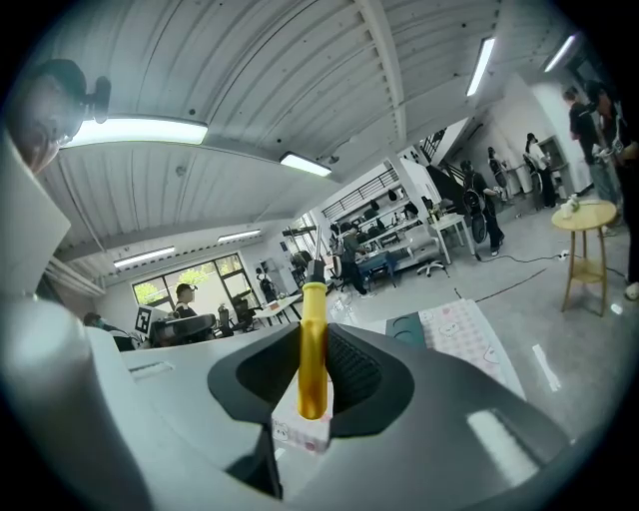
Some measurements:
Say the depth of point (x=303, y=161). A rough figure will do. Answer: ~1.9 m
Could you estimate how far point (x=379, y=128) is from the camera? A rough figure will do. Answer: ~2.2 m
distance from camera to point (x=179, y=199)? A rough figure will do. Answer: ~1.7 m
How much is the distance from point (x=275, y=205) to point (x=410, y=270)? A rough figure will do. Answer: ~3.6 m
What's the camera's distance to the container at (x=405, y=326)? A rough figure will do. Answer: ~0.5 m
